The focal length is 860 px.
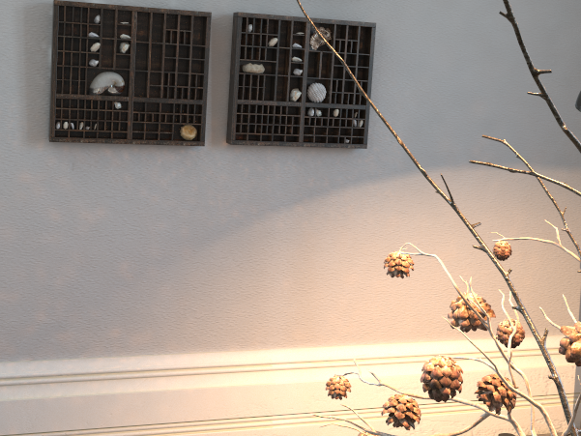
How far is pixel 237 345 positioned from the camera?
2849 mm

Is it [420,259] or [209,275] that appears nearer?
[209,275]

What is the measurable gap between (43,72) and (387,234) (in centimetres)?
125

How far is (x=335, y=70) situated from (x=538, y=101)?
2.63ft

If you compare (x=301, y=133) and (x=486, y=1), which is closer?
(x=301, y=133)

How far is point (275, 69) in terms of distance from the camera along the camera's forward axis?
2.68 metres

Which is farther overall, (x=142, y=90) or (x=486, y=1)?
(x=486, y=1)

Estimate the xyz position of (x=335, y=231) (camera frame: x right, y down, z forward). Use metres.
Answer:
(0.15, 0.04, 2.90)

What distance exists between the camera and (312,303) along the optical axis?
291 cm

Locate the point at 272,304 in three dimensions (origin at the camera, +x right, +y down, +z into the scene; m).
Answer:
(-0.06, 0.28, 2.87)

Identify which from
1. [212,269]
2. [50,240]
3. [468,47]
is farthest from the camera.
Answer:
[468,47]

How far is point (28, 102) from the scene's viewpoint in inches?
99.6

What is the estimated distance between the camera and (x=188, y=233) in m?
2.74

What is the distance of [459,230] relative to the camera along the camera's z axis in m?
3.05

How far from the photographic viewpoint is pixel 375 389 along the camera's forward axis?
9.80 feet

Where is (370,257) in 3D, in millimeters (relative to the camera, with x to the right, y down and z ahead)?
(275, 135, 2957)

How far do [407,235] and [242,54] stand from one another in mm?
862

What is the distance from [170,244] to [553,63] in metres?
1.52

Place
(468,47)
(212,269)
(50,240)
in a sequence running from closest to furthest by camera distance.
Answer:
(50,240) < (212,269) < (468,47)

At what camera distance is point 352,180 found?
2.90m

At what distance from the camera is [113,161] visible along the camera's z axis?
2636 millimetres

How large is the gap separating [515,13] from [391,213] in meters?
0.84

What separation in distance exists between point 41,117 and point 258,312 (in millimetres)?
938
